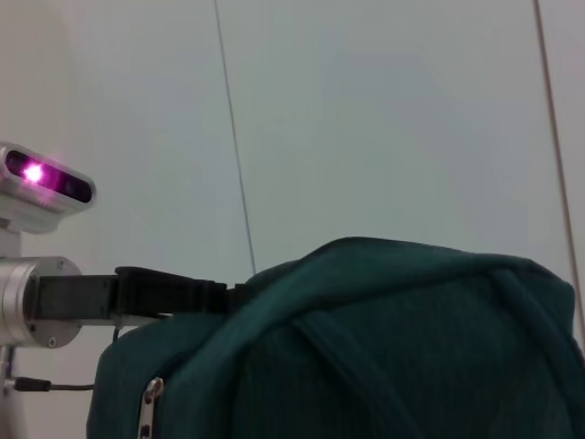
Operator: Let me know the depth of point (x=152, y=89). (in cm) Write numbers in words.
Robot: Eighty-seven centimetres.
Operator: How far from the camera would you say point (x=254, y=272) is (cm)? Write numbers in words.
Robot: Seventy-nine centimetres.
Operator: Which is at less depth: point (x=426, y=227) or point (x=119, y=83)?
Robot: Point (x=426, y=227).
Operator: depth from camera for point (x=476, y=199)
(in cm) Write numbers in words.
Robot: Fifty-eight centimetres.
Operator: Is distance camera to point (x=105, y=46) smaller than 52 centimetres?
Robot: No.
Operator: What's the z-distance of point (x=53, y=17) from the camera (cm)? Write numbers in words.
Robot: One hundred one centimetres.
Operator: Taking depth into account, what's the distance between point (x=119, y=83) and point (x=152, y=89) (cm)? Write numbers in words.
Robot: Seven centimetres.
